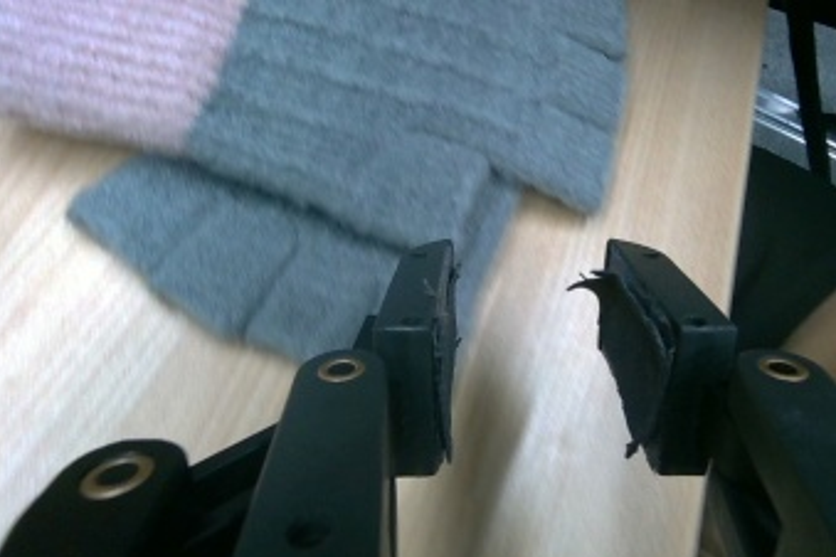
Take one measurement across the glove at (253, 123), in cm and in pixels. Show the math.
True span ~ 15.3 cm
Edges: (40, 123), (615, 123)
Span in the image = 615 - 40 = 575 px
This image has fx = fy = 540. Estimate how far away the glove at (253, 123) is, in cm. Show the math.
Distance = focal length * true span / span in the image = 540 * 15.3 / 575 = 14.4 cm
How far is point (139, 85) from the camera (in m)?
0.131
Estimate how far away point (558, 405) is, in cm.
13.4
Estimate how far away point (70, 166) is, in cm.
12.9
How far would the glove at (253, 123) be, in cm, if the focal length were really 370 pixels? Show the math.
Distance = focal length * true span / span in the image = 370 * 15.3 / 575 = 9.8 cm
